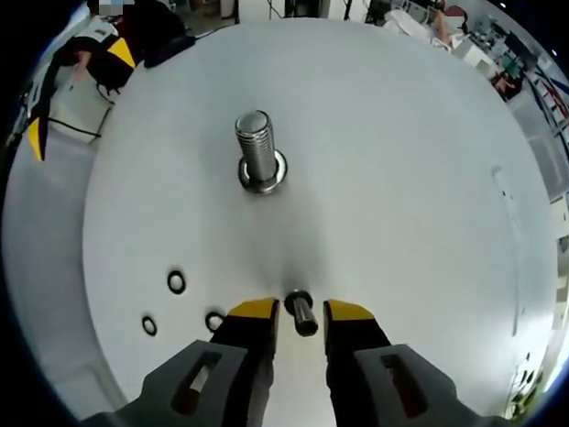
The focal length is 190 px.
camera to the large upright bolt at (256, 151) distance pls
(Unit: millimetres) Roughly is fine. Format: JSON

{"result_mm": 99}

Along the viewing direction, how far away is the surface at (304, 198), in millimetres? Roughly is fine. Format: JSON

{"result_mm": 148}

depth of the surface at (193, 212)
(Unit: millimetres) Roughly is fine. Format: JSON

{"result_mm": 146}

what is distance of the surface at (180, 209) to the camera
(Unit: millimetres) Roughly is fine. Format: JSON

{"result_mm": 147}

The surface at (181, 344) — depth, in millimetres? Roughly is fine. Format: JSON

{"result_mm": 116}

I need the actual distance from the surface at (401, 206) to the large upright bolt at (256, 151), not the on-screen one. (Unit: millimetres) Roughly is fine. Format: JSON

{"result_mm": 128}

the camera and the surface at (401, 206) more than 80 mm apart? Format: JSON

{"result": true}

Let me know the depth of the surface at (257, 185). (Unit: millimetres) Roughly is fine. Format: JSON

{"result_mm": 133}

